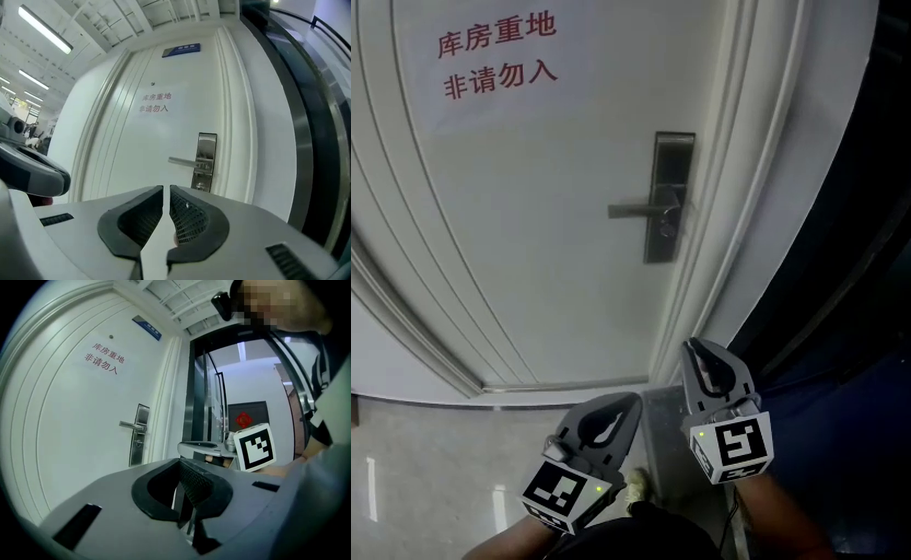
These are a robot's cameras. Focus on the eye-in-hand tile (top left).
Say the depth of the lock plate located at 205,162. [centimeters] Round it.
37 centimeters, roughly.
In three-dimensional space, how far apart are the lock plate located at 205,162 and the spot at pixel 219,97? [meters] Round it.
I'd say 0.30 meters.
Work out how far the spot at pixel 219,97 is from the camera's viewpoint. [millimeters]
About 440 millimeters from the camera.
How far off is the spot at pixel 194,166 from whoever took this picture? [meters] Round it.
0.33 meters from the camera.
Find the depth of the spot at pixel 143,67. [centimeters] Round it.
66 centimeters.
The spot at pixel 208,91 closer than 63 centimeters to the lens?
Yes.
